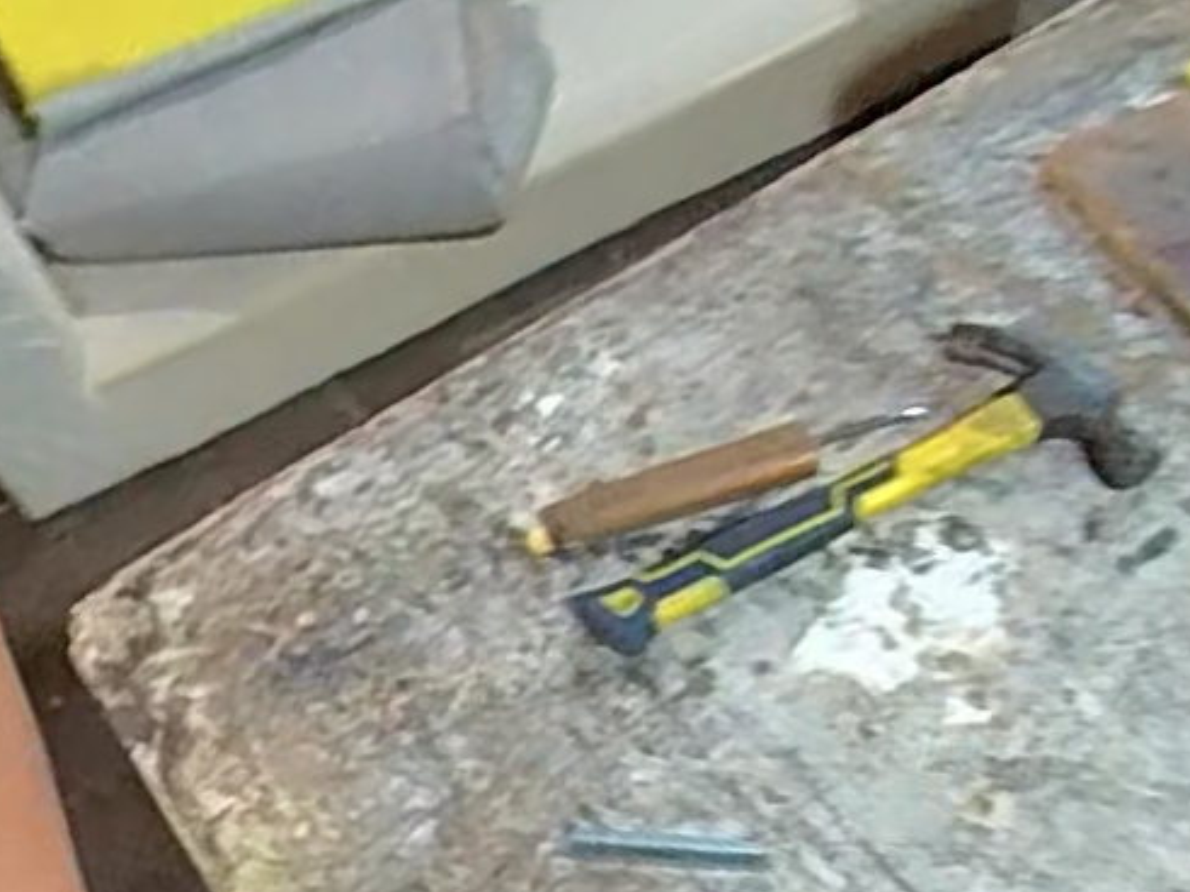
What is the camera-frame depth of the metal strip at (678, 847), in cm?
57.3
